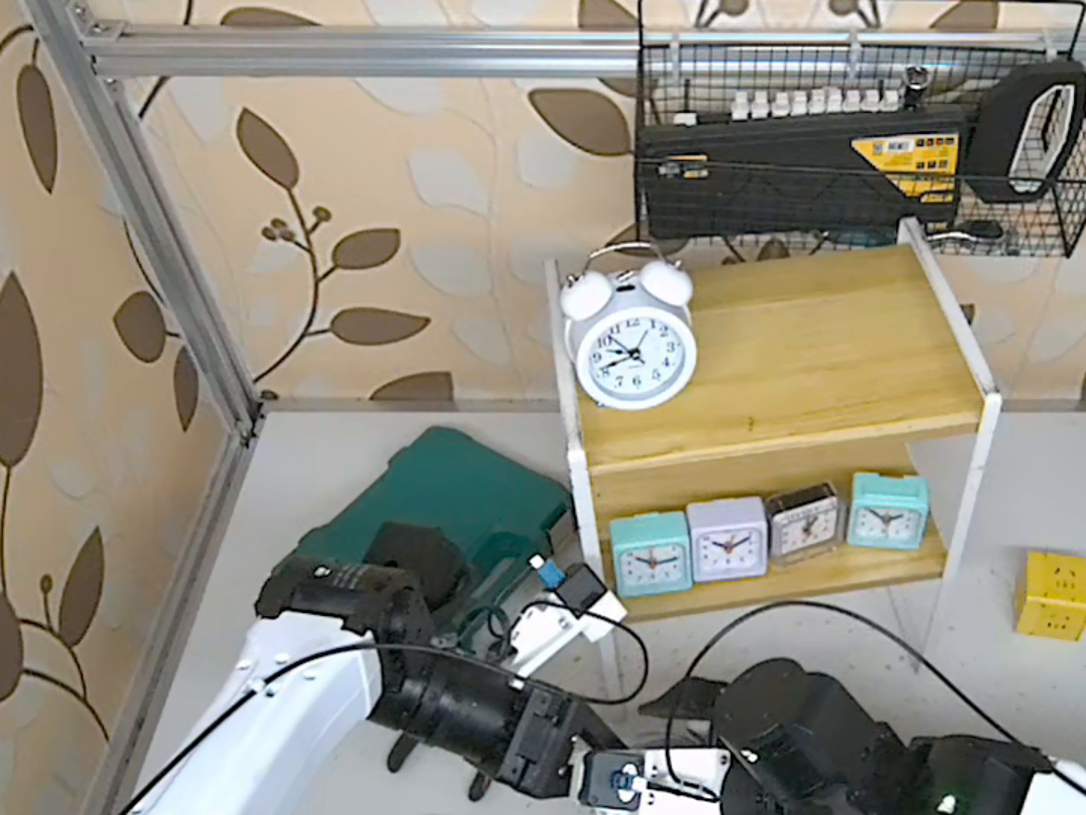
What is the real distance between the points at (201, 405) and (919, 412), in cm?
81.9
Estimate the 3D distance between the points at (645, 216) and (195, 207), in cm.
50.3
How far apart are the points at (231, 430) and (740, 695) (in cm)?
89.2
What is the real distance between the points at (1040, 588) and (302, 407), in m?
0.824
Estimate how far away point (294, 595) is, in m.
0.595
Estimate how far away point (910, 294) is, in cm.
84.1
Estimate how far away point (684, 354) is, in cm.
73.4
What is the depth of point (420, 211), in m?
1.072
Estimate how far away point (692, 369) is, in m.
0.741
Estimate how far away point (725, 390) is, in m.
0.772
